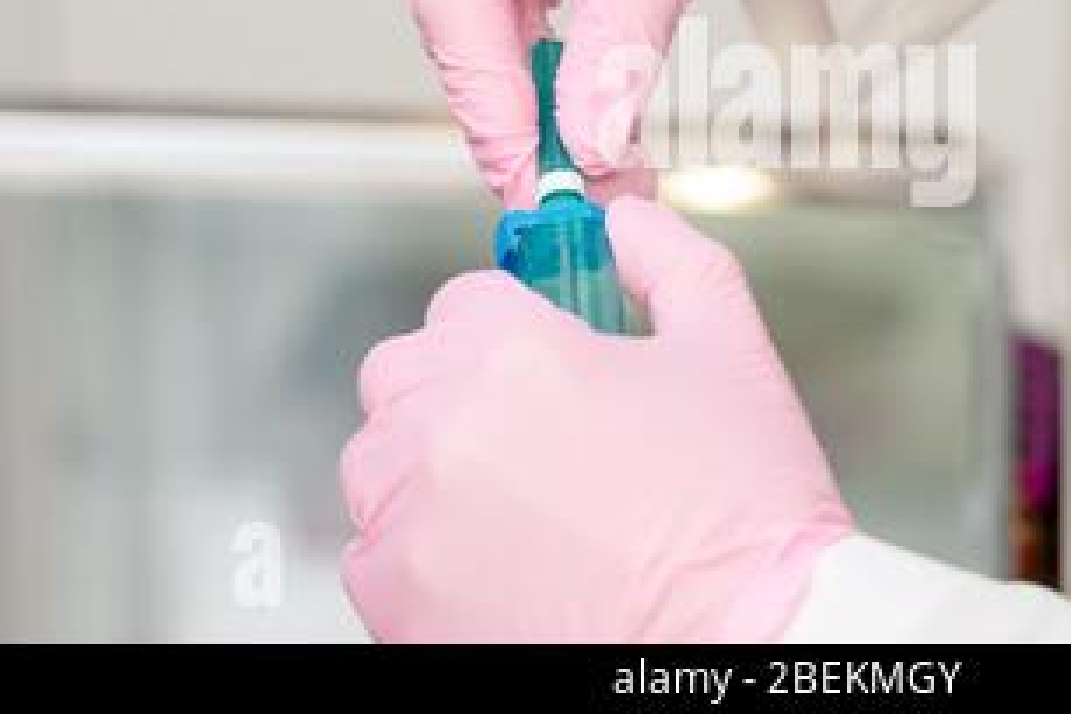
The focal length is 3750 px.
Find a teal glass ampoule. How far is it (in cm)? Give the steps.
Position in the image: (561, 222)
Edge pixels: (537, 43), (593, 327)
Apparent span = √((593 - 537)² + (327 - 43)²) = 289 px
Physical span ≈ 7.0 cm
Distance = focal length · physical span / apparent span = 3750 · 7.0 / 289 = 90.8 cm
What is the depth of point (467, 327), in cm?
87.0
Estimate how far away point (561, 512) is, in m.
0.85
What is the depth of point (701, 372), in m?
0.89
